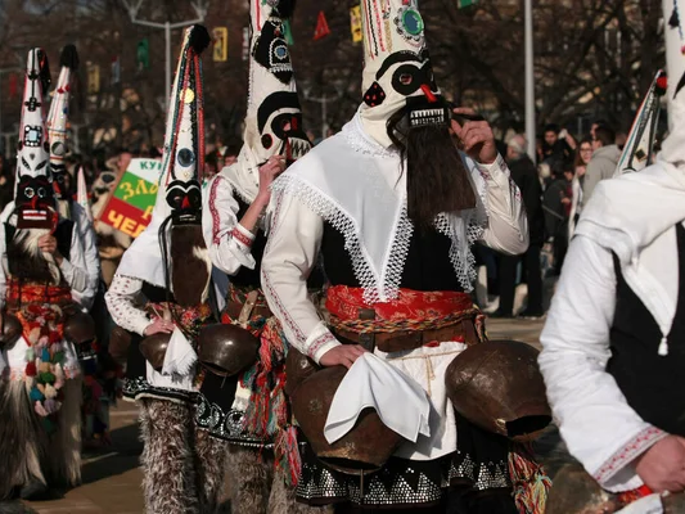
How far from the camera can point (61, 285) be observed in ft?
29.2

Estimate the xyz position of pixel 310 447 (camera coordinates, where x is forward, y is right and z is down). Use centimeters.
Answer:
(487, -10, 62)

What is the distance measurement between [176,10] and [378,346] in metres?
42.1

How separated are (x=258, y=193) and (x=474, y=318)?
1624 mm

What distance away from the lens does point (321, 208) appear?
16.4 feet

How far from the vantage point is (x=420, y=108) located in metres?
5.04

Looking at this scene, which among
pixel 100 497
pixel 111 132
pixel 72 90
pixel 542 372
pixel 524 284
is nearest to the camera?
pixel 542 372

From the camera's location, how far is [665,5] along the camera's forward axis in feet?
10.9

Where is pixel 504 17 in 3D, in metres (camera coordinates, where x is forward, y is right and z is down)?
(29.78, 3.20, -4.74)

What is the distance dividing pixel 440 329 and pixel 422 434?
38 centimetres

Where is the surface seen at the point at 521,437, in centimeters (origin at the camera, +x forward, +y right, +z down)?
(467, 55, 56)

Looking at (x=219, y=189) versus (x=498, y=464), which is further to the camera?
(x=219, y=189)

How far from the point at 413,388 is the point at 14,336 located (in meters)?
4.55

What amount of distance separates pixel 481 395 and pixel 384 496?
467 mm

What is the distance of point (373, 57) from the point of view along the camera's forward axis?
17.0 feet

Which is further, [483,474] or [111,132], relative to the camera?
[111,132]

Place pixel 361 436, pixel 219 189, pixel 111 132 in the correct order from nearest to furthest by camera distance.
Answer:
pixel 361 436 → pixel 219 189 → pixel 111 132

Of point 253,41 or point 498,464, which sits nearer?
point 498,464

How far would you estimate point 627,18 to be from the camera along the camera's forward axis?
29263mm

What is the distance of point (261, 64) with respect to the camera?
6.97 meters

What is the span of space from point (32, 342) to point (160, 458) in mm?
2044

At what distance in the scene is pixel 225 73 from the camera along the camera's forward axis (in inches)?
1602

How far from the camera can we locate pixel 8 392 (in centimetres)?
863
